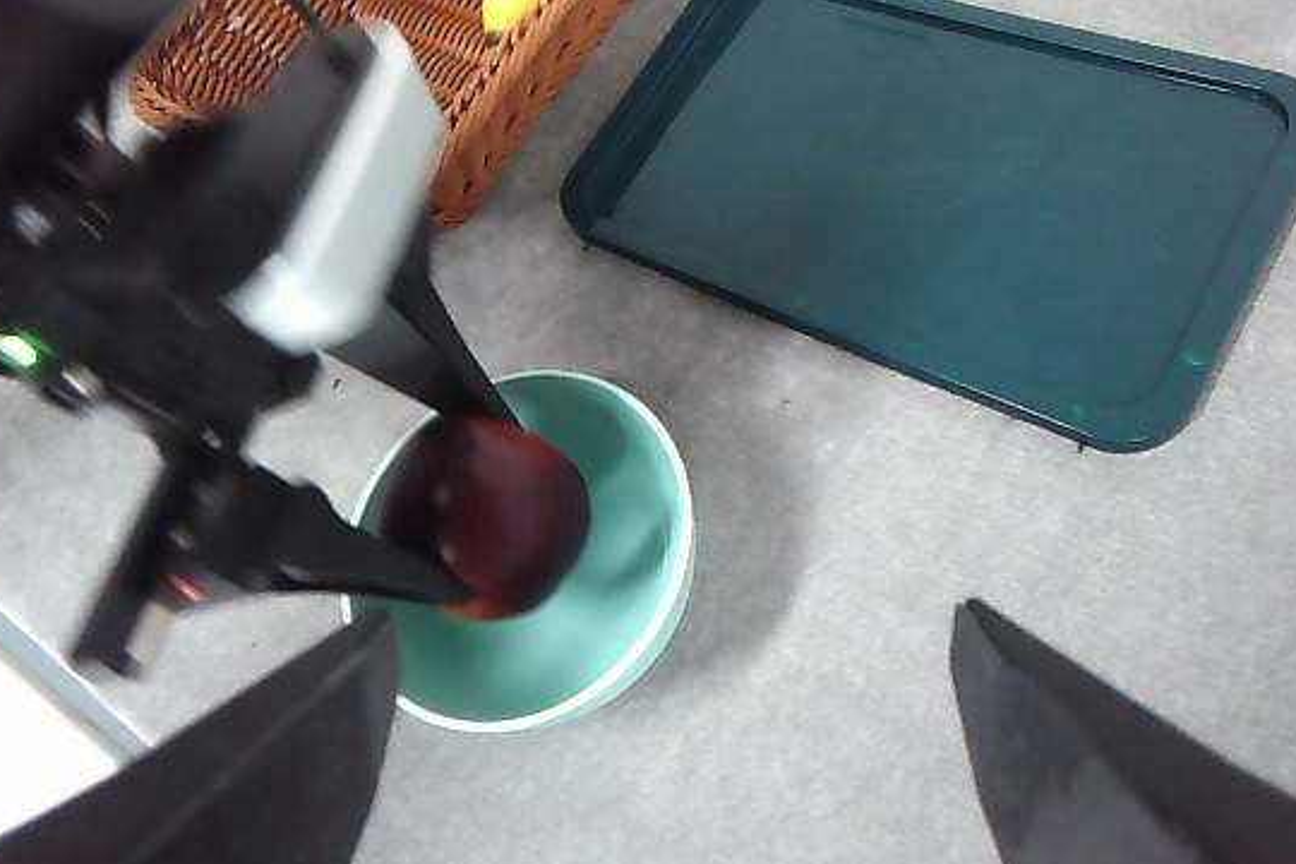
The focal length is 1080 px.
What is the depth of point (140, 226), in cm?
21.8
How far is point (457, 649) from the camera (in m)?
0.375
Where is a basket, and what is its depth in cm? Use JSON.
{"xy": [226, 46], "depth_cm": 52.5}
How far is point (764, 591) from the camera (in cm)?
37.0
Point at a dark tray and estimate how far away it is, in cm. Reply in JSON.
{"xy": [1030, 214], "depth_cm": 40.6}
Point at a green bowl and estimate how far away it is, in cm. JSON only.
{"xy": [541, 668], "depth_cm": 36.9}
